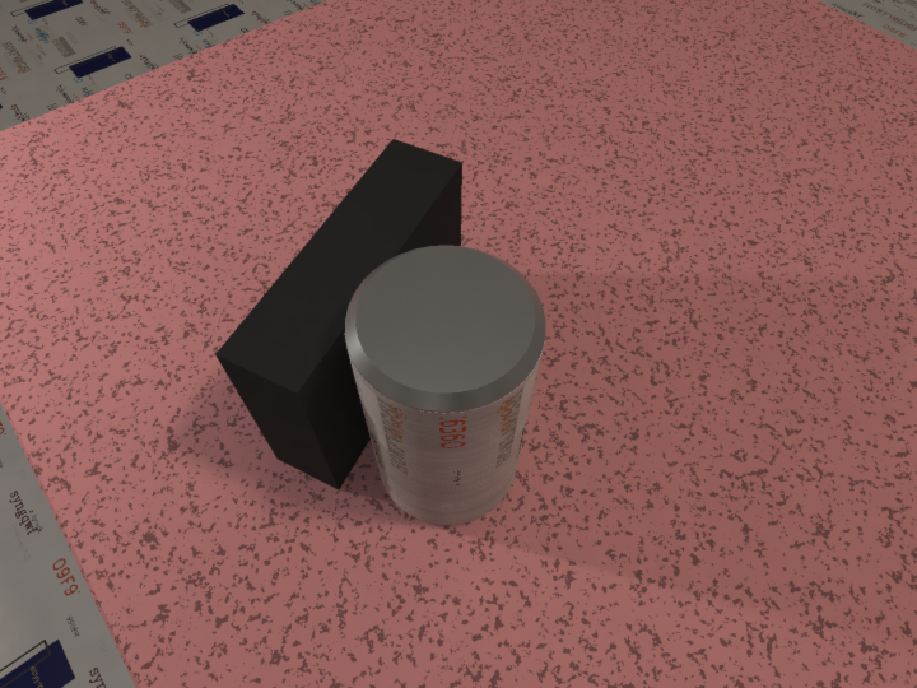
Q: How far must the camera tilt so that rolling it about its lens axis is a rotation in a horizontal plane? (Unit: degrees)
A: approximately 33°
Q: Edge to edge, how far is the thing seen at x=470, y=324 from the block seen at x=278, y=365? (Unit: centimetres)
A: approximately 0.6 cm
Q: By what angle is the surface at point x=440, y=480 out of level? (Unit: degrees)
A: approximately 90°
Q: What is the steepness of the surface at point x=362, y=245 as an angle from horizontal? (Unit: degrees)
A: approximately 0°
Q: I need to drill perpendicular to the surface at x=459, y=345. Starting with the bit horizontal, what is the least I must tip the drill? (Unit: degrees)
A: approximately 90°
